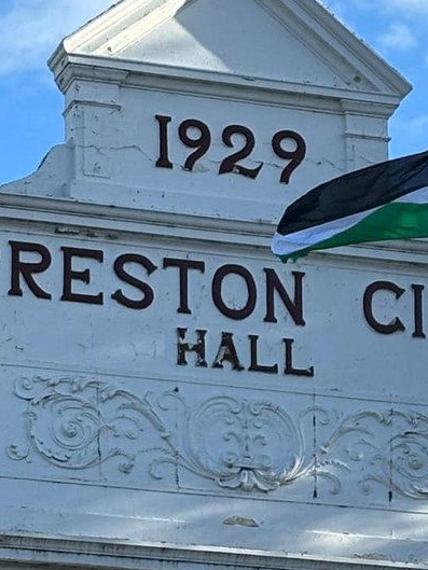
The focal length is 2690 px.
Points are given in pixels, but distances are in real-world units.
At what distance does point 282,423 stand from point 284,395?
0.84ft

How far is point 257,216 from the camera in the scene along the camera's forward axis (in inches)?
901

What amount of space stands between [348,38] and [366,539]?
451cm

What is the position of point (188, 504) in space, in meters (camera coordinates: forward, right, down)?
(21.84, -0.21, 1.79)

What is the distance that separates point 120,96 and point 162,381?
2.55 m

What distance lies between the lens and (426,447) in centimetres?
2264

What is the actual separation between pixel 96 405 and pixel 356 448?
7.40 ft

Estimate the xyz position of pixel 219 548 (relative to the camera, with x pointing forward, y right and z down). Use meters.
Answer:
(21.52, 0.04, 2.11)

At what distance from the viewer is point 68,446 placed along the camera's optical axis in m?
21.6

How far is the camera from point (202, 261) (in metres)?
22.6

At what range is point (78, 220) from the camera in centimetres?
2233

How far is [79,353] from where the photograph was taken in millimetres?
21962

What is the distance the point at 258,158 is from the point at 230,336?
171 centimetres

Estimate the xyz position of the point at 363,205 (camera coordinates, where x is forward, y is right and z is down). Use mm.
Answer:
(20668, 1149, -612)

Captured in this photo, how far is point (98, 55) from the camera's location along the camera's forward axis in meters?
22.8

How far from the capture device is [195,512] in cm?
2182

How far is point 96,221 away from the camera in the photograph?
22374mm

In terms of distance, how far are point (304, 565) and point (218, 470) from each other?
105 centimetres
